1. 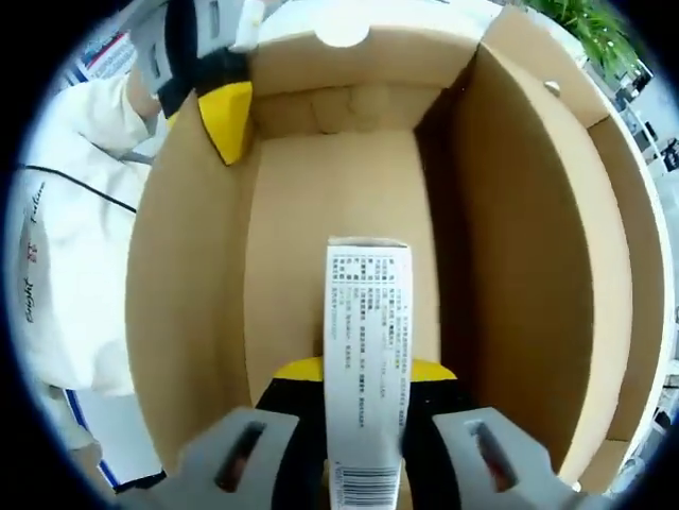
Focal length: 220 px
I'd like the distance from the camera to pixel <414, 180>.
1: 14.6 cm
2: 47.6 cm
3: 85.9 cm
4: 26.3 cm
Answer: 1
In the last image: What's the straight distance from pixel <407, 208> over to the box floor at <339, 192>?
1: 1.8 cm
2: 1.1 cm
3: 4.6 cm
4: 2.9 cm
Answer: 3
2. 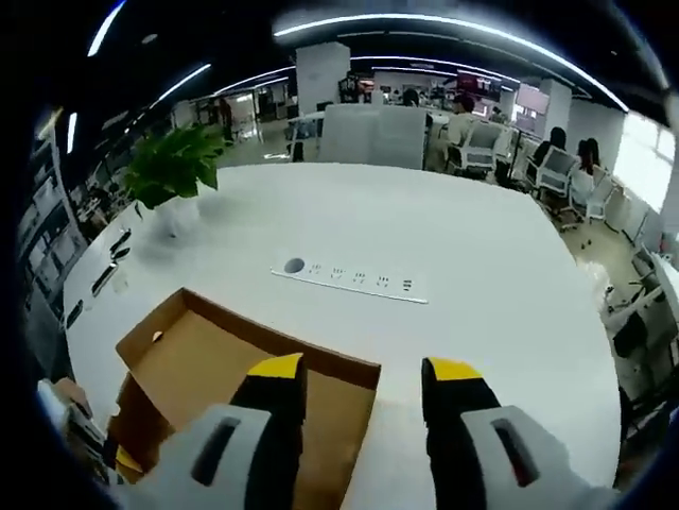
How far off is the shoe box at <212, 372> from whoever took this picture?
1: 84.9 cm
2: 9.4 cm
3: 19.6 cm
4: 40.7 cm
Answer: 3
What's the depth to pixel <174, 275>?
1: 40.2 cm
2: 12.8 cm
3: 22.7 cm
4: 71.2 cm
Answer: 1
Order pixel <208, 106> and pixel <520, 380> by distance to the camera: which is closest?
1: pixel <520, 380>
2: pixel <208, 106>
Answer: 1
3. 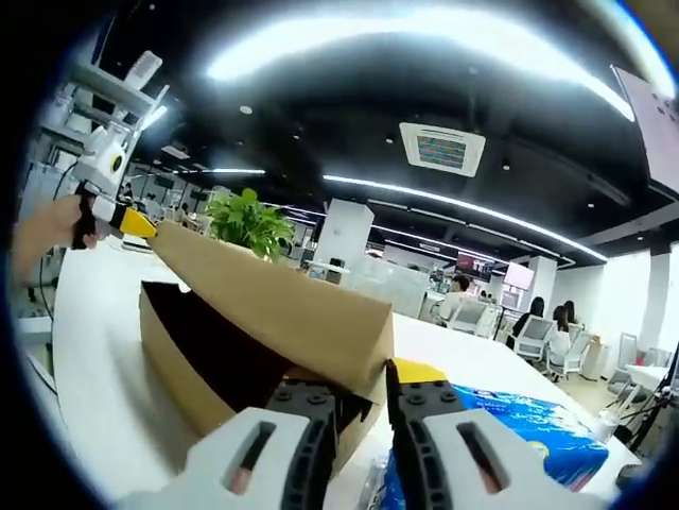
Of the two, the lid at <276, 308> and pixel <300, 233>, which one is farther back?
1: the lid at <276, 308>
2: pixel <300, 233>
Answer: 2
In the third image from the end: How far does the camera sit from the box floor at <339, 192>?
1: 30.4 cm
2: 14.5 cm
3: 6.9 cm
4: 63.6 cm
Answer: 2
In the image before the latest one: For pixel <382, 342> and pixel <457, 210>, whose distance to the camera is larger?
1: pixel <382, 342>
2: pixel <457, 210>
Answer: 2
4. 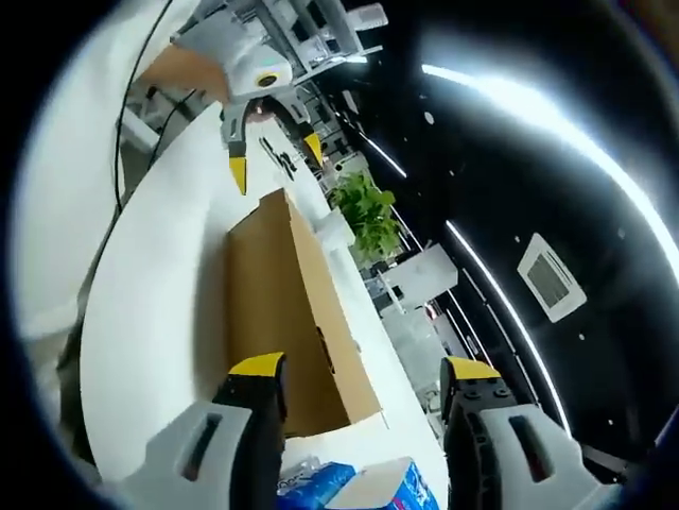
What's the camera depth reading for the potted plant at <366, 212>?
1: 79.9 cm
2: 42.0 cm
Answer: 1
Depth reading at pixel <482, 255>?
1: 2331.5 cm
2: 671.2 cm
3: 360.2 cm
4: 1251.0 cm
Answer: 3
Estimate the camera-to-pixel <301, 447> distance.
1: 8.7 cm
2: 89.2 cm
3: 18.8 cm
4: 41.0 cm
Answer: 3
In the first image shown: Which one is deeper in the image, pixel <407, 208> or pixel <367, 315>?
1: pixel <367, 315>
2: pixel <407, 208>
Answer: 2
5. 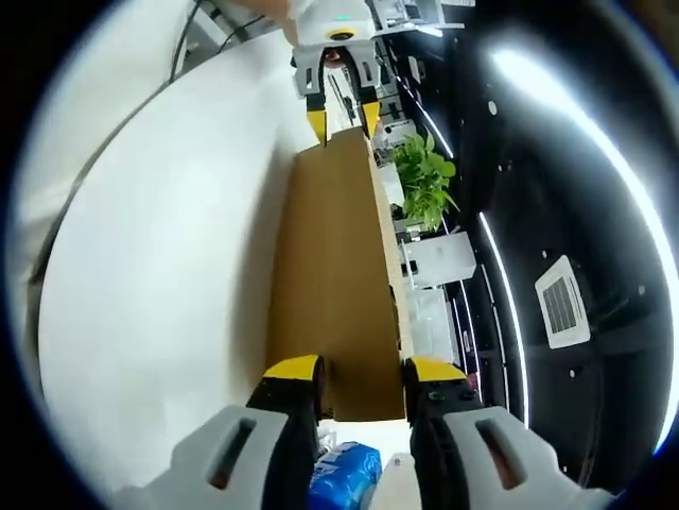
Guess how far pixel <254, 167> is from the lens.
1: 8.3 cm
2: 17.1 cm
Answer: 2
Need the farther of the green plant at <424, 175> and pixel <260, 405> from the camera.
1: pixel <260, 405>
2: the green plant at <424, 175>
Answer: 2
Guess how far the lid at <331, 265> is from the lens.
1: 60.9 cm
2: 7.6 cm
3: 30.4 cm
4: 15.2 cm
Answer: 4
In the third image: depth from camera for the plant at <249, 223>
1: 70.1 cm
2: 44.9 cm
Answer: 1
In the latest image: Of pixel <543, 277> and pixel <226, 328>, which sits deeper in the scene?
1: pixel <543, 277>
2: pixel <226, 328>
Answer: 1
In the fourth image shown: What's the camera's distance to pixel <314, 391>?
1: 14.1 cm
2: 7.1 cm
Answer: 1
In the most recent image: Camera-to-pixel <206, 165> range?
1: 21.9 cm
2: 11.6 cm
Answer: 2
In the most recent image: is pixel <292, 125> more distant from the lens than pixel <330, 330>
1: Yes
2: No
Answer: 1
